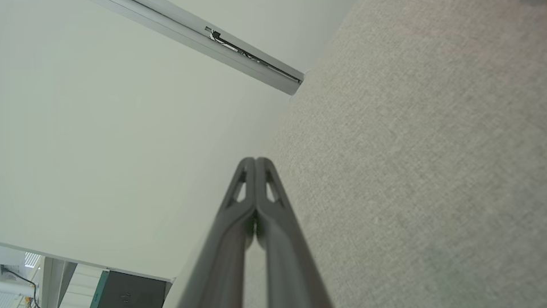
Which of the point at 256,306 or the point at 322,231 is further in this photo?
the point at 256,306

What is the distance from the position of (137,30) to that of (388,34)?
0.56 metres

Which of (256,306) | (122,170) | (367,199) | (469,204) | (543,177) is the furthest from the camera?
(122,170)

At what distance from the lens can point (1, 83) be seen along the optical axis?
2.016ft

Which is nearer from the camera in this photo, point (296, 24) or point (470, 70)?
point (470, 70)

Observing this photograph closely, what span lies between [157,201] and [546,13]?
0.95 metres

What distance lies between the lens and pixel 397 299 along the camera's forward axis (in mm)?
156

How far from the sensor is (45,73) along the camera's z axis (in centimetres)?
61.7

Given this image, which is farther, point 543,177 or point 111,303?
point 111,303

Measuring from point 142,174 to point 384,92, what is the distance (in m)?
0.78

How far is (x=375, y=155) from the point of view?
0.21 meters

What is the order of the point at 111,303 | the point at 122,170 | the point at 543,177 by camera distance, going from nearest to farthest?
1. the point at 543,177
2. the point at 122,170
3. the point at 111,303

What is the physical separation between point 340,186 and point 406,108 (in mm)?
76

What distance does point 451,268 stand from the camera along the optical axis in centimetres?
13.9

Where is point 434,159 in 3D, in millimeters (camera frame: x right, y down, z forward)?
(94, 3, 166)

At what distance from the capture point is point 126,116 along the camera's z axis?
71.1 cm

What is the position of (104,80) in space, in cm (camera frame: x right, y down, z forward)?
(-41.3, -18.0, 64.8)

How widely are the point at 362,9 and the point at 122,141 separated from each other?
69.0 centimetres

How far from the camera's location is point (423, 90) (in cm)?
19.1

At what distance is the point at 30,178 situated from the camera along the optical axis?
782 millimetres

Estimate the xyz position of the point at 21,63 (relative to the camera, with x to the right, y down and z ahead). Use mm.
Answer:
(-587, -212, 596)

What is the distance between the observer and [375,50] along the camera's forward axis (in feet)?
0.85

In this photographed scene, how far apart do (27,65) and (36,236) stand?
26.01 inches
